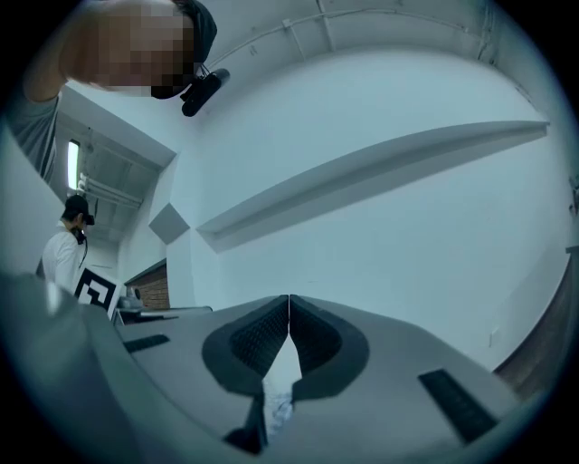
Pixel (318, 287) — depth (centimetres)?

56 cm.

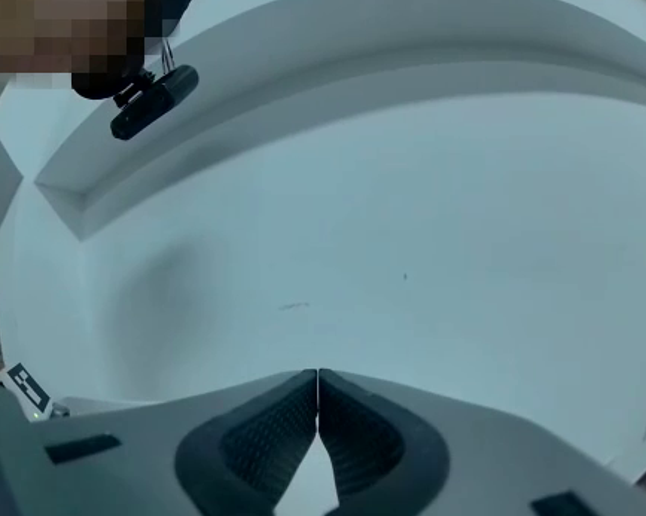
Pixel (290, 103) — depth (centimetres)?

37 cm.

